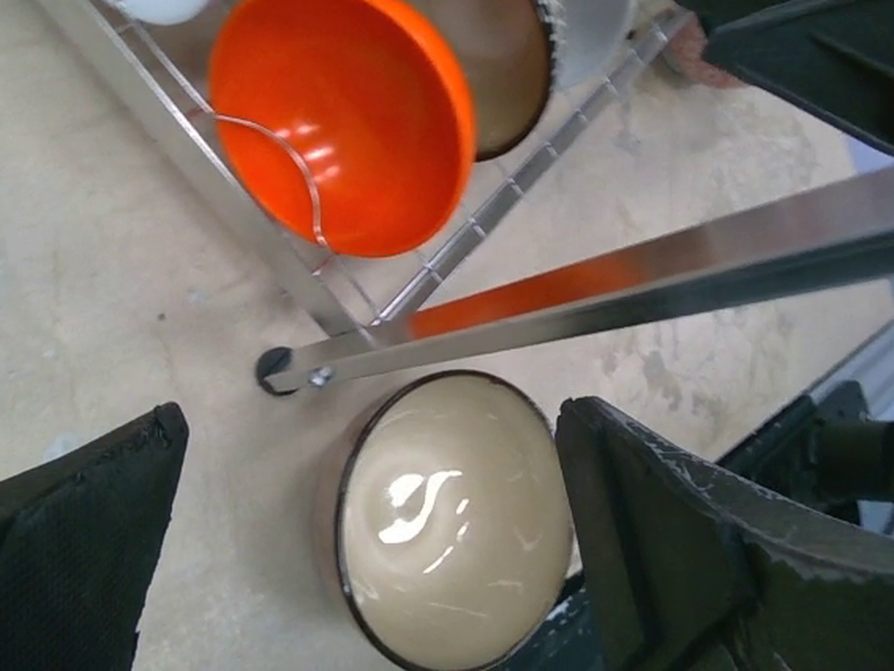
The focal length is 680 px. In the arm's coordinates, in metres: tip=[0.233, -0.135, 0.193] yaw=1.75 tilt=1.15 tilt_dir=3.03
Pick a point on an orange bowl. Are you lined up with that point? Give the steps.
Orange bowl: pixel (332, 63)
Spot straight below the gripper: (176, 437)
Gap right in the image ≈ 0.023 m
Gap up in the image ≈ 0.136 m
Image right, in the arm's axes = (cos(yaw), sin(yaw)) = (cos(1.75), sin(1.75)) = (-0.178, 0.984)
Image up, in the arm's axes = (-sin(yaw), cos(yaw)) = (-0.984, -0.178)
Move = gap right × image right + gap up × image up = 0.023 × (-0.178, 0.984) + 0.136 × (-0.984, -0.178) = (-0.138, -0.002) m
Goal = tip + move = (0.233, -0.135) + (-0.138, -0.002) = (0.095, -0.137) m
Distance to move = √((-0.138)² + (-0.002)²) = 0.138 m
Lined up (within 0.02 m)? 0.138 ≥ 0.02, so no
